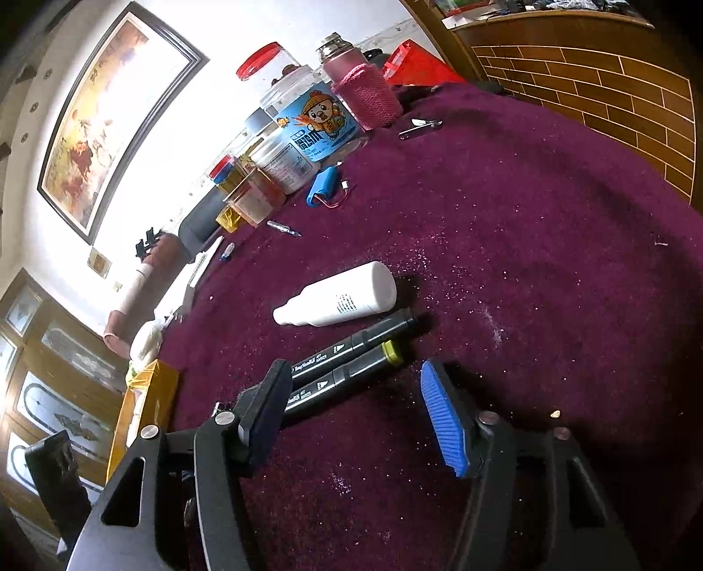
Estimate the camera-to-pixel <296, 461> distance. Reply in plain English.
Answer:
That's 13.6 centimetres.
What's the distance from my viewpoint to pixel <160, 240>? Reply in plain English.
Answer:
That's 160.8 centimetres.
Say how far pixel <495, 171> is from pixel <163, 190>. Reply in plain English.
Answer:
209.5 centimetres
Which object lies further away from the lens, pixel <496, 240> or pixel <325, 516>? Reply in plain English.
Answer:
Pixel <496, 240> is deeper.
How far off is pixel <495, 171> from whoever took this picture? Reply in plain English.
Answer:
Around 17.0 centimetres.
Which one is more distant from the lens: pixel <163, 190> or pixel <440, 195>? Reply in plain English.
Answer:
My answer is pixel <163, 190>.
